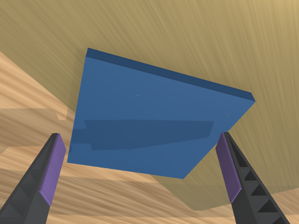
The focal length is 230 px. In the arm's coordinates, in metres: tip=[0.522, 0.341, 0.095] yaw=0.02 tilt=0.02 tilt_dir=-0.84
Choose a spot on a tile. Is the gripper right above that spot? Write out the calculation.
Tile: at (149, 116)
Going straight down, the gripper lands at: (141, 130)
Offset right in the picture ≈ 0.004 m
Offset up in the picture ≈ 0.012 m
Picture right, in the arm's axes = (cos(yaw), sin(yaw)) = (cos(0.02), sin(0.02)) = (1.000, 0.020)
Picture up, in the arm's axes = (-sin(yaw), cos(yaw)) = (-0.020, 1.000)
Move = offset right × picture right + offset up × picture up = 0.004 × (1.000, 0.020) + 0.012 × (-0.020, 1.000) = (0.004, 0.012) m
Goal = tip + move = (0.522, 0.341) + (0.004, 0.012) = (0.526, 0.353) m
Length of the move = √(0.004² + 0.012²) = 0.013 m
Lined up (within 0.02 m)? 0.013 < 0.02, so yes
